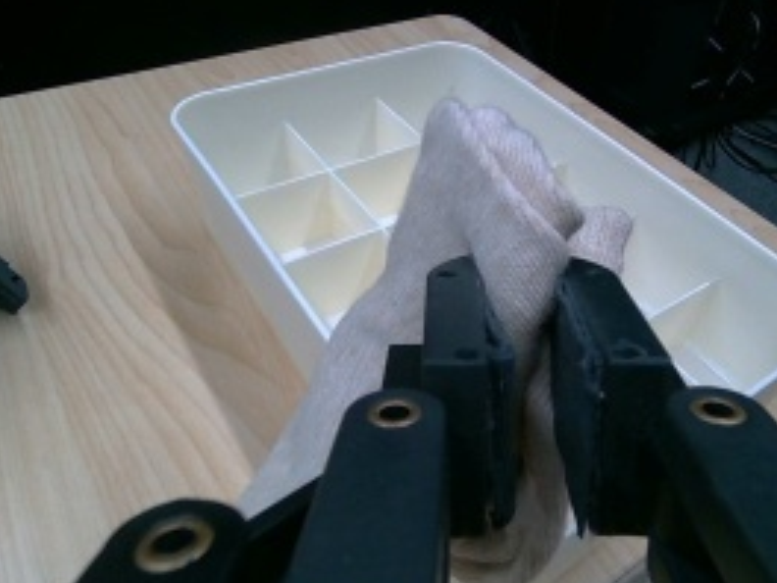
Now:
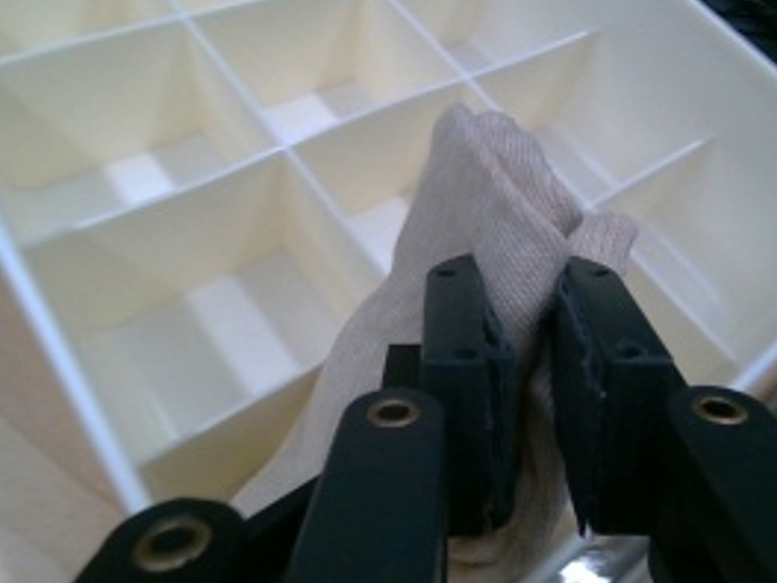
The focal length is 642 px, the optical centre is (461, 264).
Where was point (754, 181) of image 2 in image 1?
[748, 304]
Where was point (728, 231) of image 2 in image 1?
[738, 341]
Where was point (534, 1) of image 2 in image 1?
[589, 197]
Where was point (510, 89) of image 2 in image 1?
hidden
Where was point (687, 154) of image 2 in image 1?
[700, 290]
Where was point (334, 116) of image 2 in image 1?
hidden
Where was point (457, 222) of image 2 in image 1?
moved
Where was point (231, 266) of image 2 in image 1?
hidden
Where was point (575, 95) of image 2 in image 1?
[623, 256]
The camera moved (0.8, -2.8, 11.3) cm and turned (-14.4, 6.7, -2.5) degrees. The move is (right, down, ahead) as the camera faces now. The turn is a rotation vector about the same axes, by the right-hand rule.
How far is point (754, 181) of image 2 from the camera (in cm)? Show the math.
Same point in image 1: (748, 304)
Lens distortion: small
Without the rotation = (748, 304) rotated by (14.4, -6.7, 2.5) degrees = (666, 153)
Shift in x = 666 - 754 = -88 px
Pixels from centre = 666 - 461 = 205 px
Depth = (focal length * move right - pixels from centre * move ahead) / shift = (642 * 0.8 - 205 * 11.3) / (-88) = (513.6 - 2316.5) / (-88) = -1802.9 / (-88) = 20.5 cm
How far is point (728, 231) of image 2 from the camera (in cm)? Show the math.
Same point in image 1: (738, 341)
Lens distortion: small
Without the rotation = (738, 341) rotated by (14.4, -6.7, 2.5) degrees = (653, 189)
Shift in x = 653 - 728 = -75 px
Pixels from centre = 653 - 461 = 192 px
Depth = (focal length * move right - pixels from centre * move ahead) / shift = (642 * 0.8 - 192 * 11.3) / (-75) = (513.6 - 2169.6) / (-75) = -1656 / (-75) = 22.1 cm
